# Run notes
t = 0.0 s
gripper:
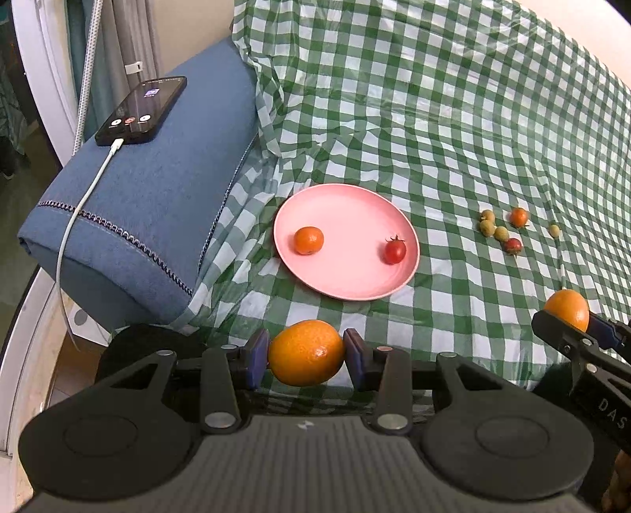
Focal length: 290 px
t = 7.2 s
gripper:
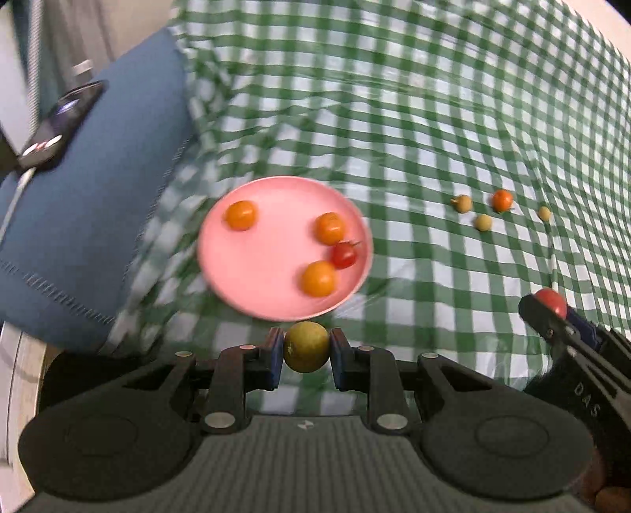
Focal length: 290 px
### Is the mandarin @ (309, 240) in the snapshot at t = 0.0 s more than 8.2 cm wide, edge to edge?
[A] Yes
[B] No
B

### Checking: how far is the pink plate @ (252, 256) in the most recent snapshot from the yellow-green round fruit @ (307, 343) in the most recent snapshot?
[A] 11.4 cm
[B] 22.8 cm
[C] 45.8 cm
B

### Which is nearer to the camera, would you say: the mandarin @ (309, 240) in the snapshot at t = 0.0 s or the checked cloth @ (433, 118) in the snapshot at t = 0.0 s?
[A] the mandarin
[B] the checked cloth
A

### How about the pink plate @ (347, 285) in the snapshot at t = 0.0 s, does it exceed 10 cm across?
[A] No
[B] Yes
B

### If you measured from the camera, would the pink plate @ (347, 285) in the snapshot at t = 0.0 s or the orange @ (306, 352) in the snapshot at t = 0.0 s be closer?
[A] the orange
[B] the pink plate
A

